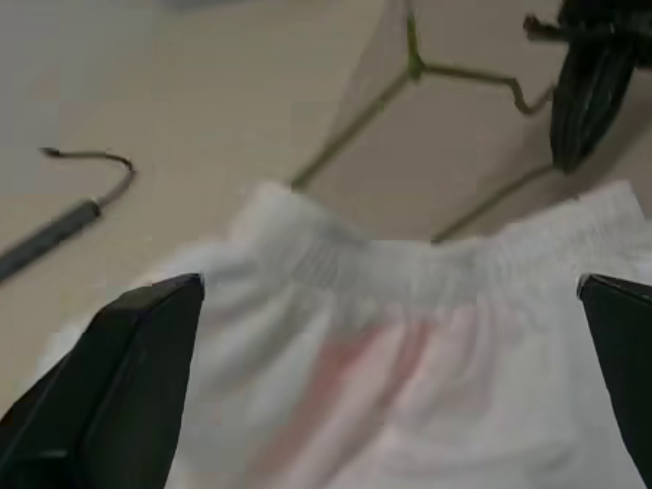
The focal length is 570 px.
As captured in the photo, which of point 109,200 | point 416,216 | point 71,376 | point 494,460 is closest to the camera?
point 71,376

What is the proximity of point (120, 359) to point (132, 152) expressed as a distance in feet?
2.00

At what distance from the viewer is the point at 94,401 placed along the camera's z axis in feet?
0.21

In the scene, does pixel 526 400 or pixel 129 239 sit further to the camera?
pixel 129 239

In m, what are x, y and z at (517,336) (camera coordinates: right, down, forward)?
(0.100, 0.048, 0.292)

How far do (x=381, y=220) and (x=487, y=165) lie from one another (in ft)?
0.29

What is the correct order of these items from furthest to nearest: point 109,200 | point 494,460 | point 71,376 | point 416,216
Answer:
point 109,200 > point 416,216 > point 494,460 > point 71,376

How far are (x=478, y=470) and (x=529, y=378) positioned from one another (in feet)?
0.18

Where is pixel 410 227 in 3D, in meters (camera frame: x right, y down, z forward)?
(0.059, -0.011, 0.394)

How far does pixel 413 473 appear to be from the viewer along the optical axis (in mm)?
254

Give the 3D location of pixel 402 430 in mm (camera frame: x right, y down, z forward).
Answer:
(37, 91, 273)

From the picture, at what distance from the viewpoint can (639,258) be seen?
0.992ft

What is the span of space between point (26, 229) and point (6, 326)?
14.7cm

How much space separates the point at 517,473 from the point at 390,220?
0.682 ft

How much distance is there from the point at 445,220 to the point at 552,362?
0.14 m

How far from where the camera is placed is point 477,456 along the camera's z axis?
25.1 cm

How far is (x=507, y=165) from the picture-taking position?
411 mm

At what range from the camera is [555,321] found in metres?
0.29

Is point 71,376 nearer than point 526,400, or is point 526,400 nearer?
point 71,376

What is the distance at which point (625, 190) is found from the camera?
0.34m

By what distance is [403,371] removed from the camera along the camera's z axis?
0.976 ft

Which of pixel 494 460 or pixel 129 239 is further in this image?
pixel 129 239

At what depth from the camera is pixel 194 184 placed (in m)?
0.54
